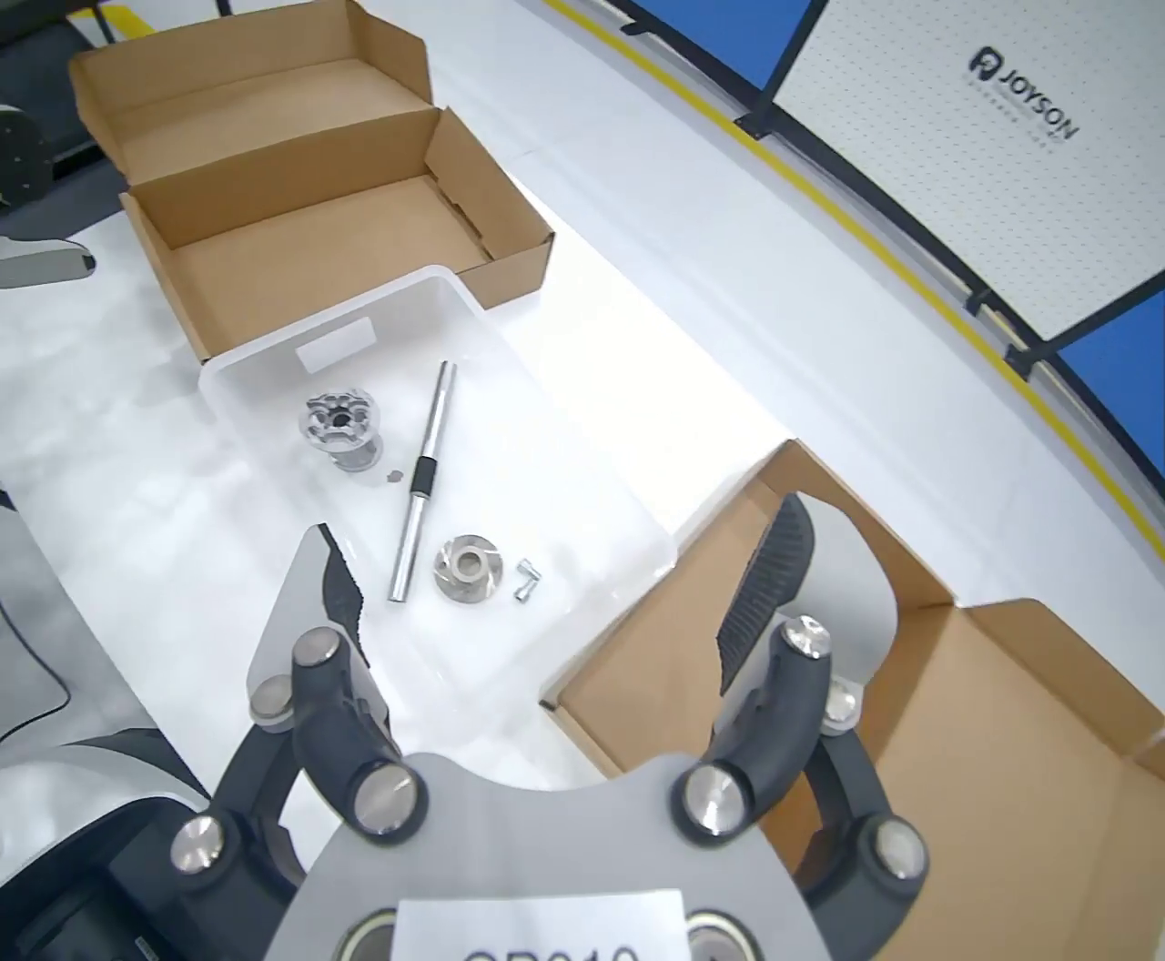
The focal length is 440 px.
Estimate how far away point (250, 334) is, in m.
0.385
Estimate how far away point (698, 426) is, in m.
0.446
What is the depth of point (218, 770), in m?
0.271
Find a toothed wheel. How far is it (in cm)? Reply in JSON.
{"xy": [339, 422], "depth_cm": 33.1}
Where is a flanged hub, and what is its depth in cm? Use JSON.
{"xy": [466, 567], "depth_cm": 34.9}
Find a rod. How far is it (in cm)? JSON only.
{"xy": [420, 483], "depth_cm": 35.3}
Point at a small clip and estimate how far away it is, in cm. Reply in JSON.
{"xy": [523, 595], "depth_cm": 35.4}
